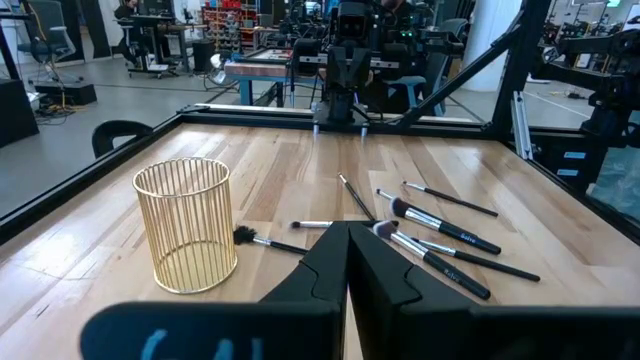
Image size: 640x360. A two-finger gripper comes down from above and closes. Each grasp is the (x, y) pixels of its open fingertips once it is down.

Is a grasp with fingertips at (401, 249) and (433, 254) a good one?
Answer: No

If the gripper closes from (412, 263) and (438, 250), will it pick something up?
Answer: Yes

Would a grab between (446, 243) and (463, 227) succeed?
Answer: Yes

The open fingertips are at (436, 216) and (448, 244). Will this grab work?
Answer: No

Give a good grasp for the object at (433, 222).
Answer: [[432, 240], [450, 219]]

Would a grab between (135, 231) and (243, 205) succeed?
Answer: Yes

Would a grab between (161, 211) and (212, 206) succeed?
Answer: No

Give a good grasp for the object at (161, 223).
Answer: [[130, 212], [237, 195]]

